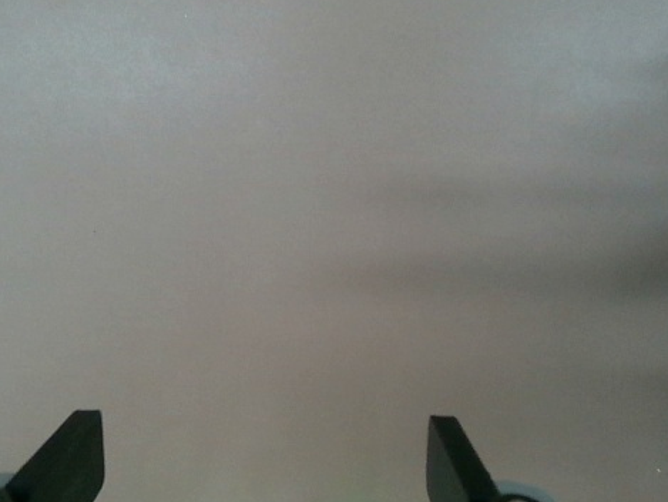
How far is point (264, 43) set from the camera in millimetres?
575

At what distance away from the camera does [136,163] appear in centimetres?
59.4

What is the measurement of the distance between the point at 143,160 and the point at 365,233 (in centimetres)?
26.0

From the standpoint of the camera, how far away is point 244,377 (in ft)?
2.173

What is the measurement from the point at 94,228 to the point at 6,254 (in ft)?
0.356

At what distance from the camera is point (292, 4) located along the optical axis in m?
0.567

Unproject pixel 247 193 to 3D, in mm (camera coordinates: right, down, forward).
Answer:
(-97, -64, 610)

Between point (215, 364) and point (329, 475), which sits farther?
point (329, 475)

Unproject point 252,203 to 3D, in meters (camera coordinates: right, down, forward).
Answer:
(-0.091, -0.053, 0.613)

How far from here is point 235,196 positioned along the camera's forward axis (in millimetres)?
610

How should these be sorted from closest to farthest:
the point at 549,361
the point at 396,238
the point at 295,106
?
the point at 295,106 → the point at 396,238 → the point at 549,361

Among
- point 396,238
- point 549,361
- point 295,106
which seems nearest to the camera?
point 295,106

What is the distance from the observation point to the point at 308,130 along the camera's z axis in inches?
23.57

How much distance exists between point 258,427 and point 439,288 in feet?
0.909

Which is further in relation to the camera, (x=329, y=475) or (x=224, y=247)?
(x=329, y=475)

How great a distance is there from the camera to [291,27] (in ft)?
1.879

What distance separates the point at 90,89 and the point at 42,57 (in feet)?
0.194

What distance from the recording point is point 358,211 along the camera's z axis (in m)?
0.624

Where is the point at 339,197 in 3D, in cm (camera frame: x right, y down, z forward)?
(0.6, -6.0, 61.9)

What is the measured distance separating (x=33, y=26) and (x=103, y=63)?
8.0cm

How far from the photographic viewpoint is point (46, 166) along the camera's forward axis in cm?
58.8

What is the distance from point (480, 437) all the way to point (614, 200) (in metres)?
0.324

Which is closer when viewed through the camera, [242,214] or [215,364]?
[242,214]
